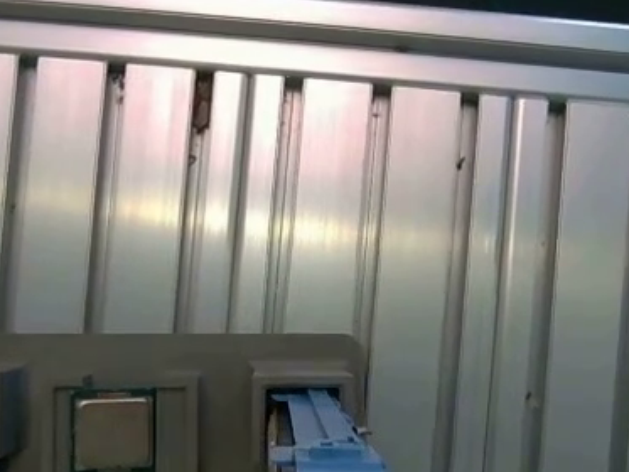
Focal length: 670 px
**Depth order question: does point column 513, row 147 come after the square silver chip at column 113, row 432 going away from the camera?**
Yes.

**Point column 402, row 209 is how far from the camera? Answer in inches.**
12.0

**Depth to point column 159, row 381, please. Answer in inches.**
10.8

**Estimate the distance between the camera and point column 157, row 169. Answer in inches.**
11.8

